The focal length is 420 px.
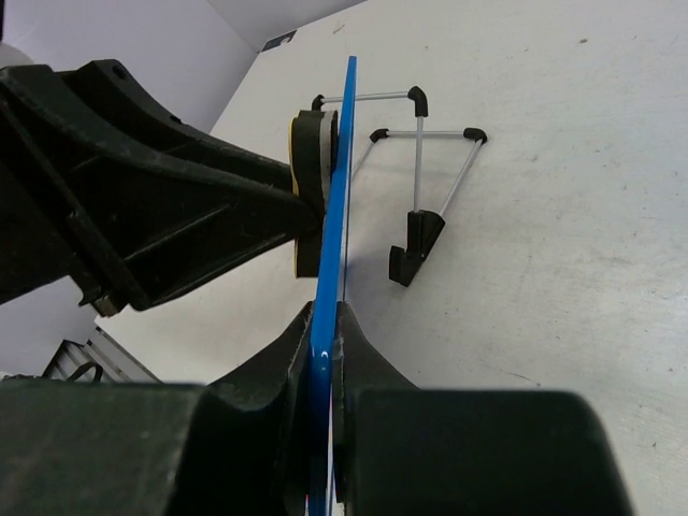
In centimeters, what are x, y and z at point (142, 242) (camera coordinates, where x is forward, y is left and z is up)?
(17.6, 8.5, 0.9)

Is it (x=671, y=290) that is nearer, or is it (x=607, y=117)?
(x=671, y=290)

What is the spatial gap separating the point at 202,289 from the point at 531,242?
1.460 ft

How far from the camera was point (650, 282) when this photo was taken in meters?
0.269

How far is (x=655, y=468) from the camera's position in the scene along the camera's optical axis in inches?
8.89

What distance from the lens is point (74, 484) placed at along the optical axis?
3.1 centimetres

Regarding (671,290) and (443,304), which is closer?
(671,290)

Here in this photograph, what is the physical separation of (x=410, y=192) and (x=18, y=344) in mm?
749

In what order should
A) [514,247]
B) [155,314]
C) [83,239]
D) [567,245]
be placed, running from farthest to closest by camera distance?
1. [155,314]
2. [514,247]
3. [567,245]
4. [83,239]

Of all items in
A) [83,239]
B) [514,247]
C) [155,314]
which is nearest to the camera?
[83,239]

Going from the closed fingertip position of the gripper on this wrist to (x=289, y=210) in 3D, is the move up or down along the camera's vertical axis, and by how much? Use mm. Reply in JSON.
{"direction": "up", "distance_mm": 39}

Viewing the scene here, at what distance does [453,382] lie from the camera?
1.036 ft

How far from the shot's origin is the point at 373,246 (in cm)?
43.5

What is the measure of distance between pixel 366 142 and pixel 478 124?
5.94 inches

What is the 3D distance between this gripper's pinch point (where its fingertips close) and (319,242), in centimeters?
4.4

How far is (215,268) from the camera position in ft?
0.598

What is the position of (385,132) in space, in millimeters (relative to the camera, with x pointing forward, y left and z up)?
(508, -50, 159)

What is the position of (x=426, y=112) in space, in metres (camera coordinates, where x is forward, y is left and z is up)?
(0.343, -0.067, 0.124)

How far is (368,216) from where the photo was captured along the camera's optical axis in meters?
0.462

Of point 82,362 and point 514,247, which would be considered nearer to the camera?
point 514,247

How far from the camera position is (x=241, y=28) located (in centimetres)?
93.4

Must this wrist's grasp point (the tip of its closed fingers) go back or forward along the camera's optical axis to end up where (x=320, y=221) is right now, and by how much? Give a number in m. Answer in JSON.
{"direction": "forward", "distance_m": 0.030}

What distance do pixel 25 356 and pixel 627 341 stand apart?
0.909m

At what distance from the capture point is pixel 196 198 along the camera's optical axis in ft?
0.560

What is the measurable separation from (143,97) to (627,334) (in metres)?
0.308

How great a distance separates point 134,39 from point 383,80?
1.779ft

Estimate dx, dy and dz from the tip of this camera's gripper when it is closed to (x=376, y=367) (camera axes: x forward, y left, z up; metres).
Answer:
(-0.059, -0.013, -0.005)
